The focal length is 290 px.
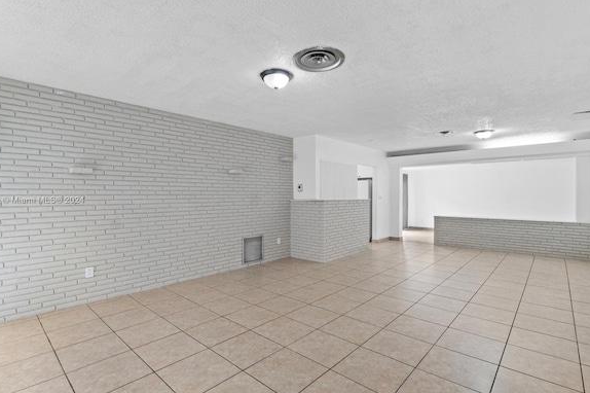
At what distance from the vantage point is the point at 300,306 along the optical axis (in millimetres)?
3605

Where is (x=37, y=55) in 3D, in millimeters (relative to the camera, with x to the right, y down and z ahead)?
(-2399, -1314, 2600)

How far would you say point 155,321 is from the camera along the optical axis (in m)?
3.11

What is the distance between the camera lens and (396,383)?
2.15m

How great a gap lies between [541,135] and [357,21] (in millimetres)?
6356

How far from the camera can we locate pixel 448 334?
115 inches

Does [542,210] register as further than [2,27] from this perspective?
Yes

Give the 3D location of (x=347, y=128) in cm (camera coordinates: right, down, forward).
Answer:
(100, -131, 564)

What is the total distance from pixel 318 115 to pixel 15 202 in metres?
4.10

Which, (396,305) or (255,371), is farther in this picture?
(396,305)

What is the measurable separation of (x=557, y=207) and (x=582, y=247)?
1.48 meters

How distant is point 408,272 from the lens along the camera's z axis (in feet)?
17.3

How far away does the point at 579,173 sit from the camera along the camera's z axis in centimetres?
653

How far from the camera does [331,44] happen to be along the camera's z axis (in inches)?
98.8

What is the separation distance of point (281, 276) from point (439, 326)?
253cm

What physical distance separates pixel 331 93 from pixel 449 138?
4402 millimetres

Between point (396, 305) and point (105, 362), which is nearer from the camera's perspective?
point (105, 362)

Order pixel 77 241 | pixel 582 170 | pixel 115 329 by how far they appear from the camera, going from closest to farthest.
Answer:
pixel 115 329 < pixel 77 241 < pixel 582 170

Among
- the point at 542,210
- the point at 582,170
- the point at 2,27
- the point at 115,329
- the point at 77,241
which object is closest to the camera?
the point at 2,27

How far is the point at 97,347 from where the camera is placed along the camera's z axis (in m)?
2.58

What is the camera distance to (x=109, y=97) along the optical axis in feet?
12.2

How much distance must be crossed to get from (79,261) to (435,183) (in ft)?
35.0

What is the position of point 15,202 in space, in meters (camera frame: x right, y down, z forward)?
(-3.14, 0.06, 3.10)
